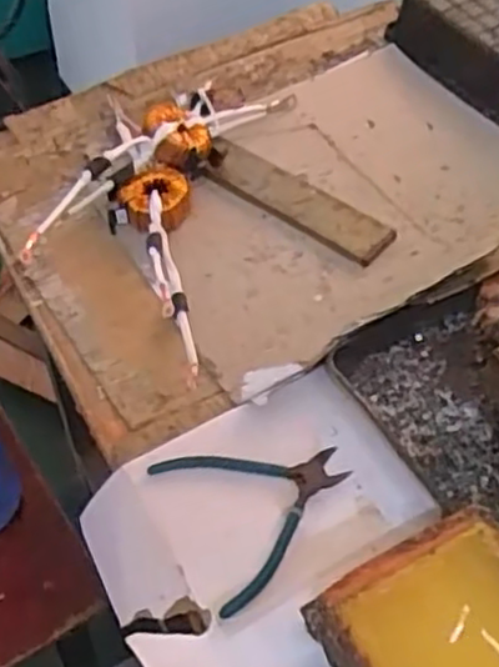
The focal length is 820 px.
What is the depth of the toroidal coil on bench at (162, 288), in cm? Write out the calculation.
Edge pixels: (133, 180), (199, 375)
True size ≈ 19.3 cm
Size in the image = sqrt((199 - 133)^2 + (375 - 180)^2) = 206 px
Depth = focal length * true size / size in the image = 820 * 19.3 / 206 = 76.8 cm
